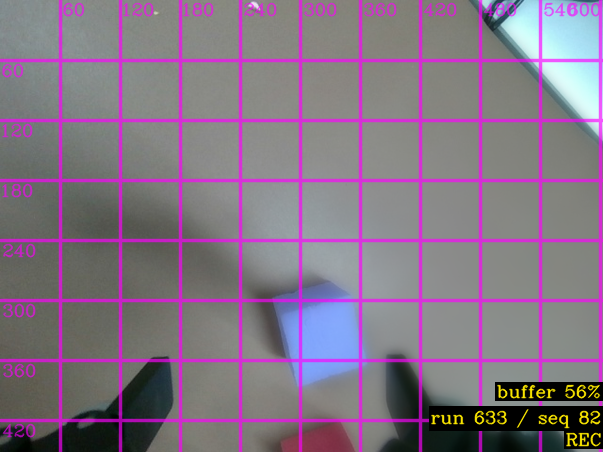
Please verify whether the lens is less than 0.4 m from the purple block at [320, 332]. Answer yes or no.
yes

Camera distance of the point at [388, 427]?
about 0.357 m

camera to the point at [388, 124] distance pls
about 0.348 m

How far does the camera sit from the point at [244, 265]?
about 0.326 m

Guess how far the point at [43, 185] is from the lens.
about 0.294 m

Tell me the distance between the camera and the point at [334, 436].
about 0.327 m

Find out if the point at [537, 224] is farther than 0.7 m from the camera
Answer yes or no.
no

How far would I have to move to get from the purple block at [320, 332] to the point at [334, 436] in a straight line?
about 0.116 m

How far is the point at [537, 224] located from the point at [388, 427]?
about 0.260 m

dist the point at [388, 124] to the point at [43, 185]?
about 0.304 m

